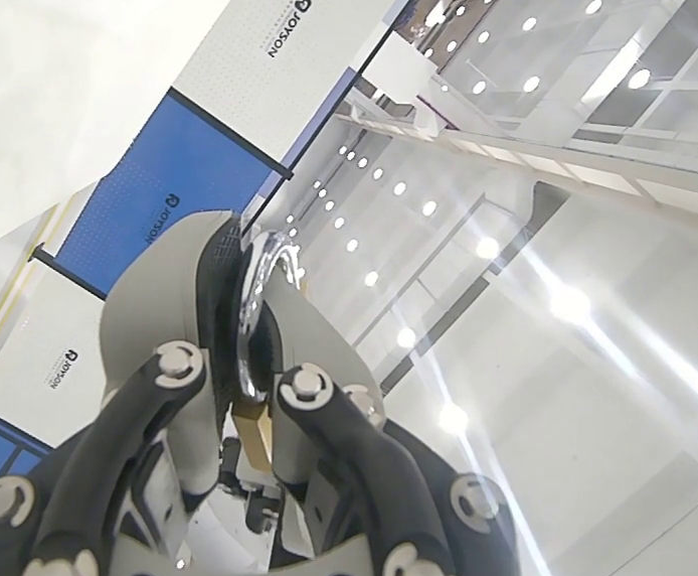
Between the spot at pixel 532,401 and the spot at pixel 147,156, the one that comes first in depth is the spot at pixel 147,156.
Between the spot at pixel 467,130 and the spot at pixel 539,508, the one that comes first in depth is the spot at pixel 539,508.
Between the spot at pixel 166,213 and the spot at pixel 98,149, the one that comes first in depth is the spot at pixel 98,149.
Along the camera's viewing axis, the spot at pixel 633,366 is 808 centimeters out.
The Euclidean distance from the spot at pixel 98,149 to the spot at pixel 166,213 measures 294 centimeters.
